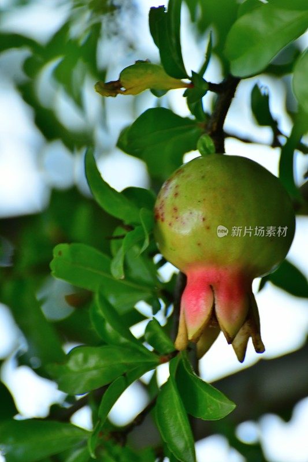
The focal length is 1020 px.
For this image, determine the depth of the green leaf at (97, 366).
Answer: Roughly 43.4 centimetres.
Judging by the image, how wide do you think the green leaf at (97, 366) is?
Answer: Maybe 1.7 centimetres.
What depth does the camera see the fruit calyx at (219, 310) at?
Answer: Approximately 40.1 centimetres.
